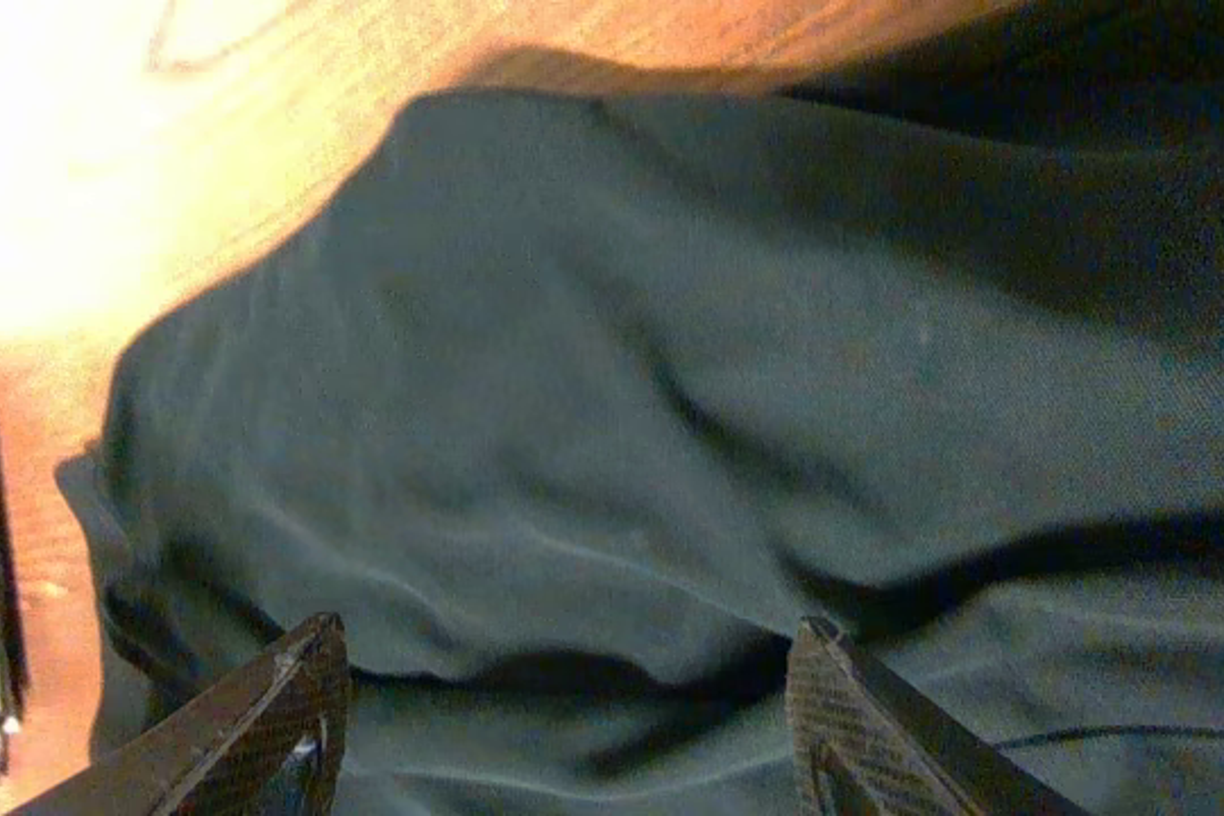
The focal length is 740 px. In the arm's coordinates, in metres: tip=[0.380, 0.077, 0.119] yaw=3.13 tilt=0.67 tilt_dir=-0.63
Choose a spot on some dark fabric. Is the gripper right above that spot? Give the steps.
Dark fabric: pixel (690, 370)
Where the gripper would land: (812, 519)
Error right in the image ≈ -0.032 m
Error up in the image ≈ 0.039 m
Image right, in the arm's axes = (cos(yaw), sin(yaw)) = (cos(3.13), sin(3.13)) = (-1.000, 0.012)
Image up, in the arm's axes = (-sin(yaw), cos(yaw)) = (-0.012, -1.000)
Move = error right × image right + error up × image up = -0.032 × (-1.000, 0.012) + 0.039 × (-0.012, -1.000) = (0.032, -0.039) m
New position = tip + move = (0.380, 0.077) + (0.032, -0.039) = (0.412, 0.038) m
Length of the move = √(0.032² + (-0.039)²) = 0.050 m
Lined up (within 0.02 m)? 0.050 ≥ 0.02, so no
